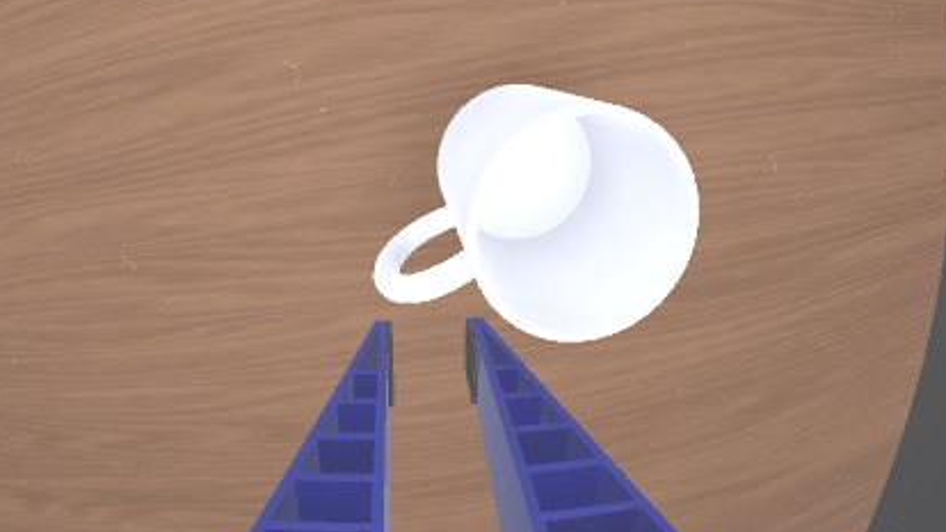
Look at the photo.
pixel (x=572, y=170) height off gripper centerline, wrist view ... up: 0.012m
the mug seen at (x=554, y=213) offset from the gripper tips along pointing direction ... 0.137m
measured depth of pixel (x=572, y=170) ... 0.273m
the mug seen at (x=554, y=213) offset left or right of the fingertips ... right: 0.070m
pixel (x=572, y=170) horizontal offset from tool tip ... right: 0.077m
